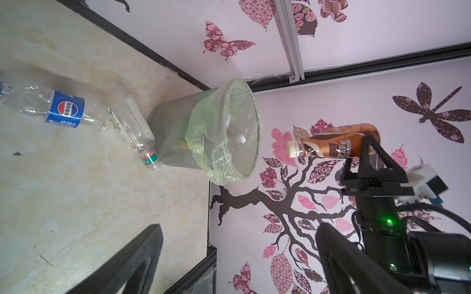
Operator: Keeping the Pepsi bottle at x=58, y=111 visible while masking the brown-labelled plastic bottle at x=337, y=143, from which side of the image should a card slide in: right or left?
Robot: right
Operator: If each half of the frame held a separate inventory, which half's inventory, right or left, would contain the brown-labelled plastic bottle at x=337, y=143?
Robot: right
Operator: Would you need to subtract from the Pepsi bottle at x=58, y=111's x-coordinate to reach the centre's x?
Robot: no
